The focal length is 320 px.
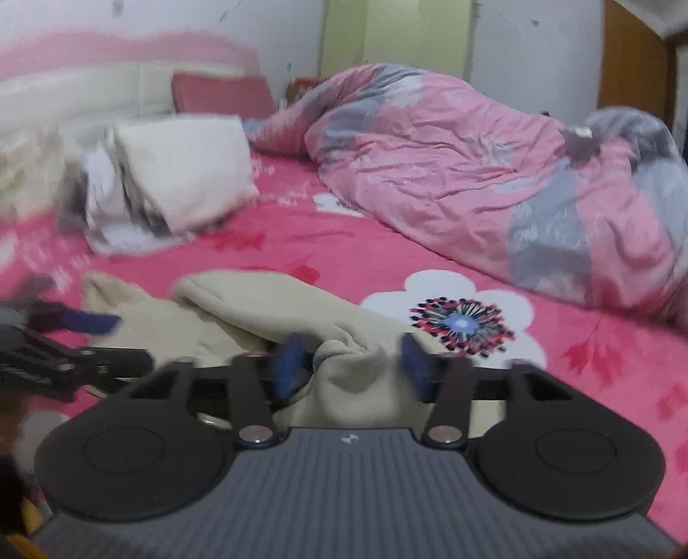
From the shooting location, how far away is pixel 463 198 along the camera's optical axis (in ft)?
1.85

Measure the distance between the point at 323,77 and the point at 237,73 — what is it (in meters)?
0.85

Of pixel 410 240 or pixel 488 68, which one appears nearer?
pixel 410 240

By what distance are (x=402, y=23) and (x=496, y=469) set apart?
7.708ft

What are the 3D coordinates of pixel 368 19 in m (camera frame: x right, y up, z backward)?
(0.124, 1.706, -1.724)

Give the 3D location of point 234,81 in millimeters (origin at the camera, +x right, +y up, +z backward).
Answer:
(-557, 898, -1285)

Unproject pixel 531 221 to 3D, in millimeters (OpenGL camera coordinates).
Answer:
(307, 79, -481)

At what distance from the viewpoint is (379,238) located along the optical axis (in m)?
0.57

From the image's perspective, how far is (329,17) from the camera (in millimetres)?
1819

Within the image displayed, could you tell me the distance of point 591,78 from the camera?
4.903ft

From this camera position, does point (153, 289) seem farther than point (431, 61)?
No

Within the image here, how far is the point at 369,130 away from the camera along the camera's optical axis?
2.708 ft

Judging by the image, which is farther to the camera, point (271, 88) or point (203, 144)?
point (271, 88)

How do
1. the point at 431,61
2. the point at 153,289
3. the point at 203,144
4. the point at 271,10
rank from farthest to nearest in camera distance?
the point at 431,61
the point at 271,10
the point at 203,144
the point at 153,289

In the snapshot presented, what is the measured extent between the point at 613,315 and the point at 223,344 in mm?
574

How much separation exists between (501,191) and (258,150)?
933 mm

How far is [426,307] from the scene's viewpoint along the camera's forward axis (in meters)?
0.41

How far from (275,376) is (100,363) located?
5.16 inches

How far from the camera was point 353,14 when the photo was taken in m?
1.74

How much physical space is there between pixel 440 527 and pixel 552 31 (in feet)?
8.90

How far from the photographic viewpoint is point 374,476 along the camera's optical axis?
0.152ft

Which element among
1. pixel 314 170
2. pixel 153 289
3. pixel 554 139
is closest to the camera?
pixel 153 289

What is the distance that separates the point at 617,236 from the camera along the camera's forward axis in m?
0.39
